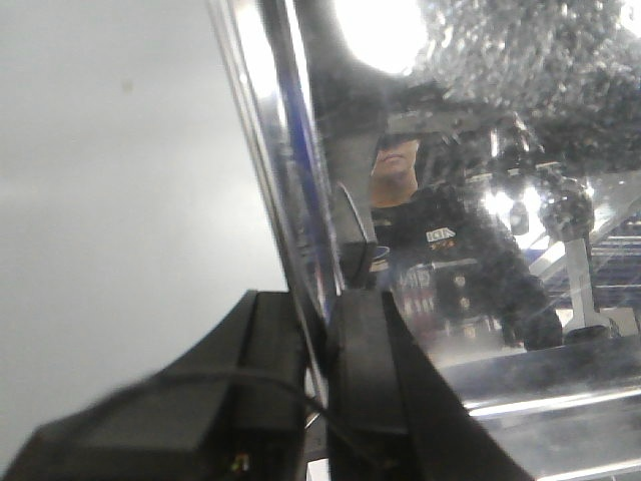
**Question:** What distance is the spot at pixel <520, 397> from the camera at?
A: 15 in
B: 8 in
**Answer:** B

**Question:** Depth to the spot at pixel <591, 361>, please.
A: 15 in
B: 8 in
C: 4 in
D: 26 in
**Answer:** B

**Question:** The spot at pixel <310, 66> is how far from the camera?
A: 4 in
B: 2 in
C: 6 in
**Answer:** C

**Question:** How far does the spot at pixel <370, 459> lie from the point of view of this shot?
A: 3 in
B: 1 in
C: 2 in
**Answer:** A

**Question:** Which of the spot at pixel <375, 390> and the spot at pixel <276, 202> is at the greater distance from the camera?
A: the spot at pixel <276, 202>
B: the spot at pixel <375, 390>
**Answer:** A

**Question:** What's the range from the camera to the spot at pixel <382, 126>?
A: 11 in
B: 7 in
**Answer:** B

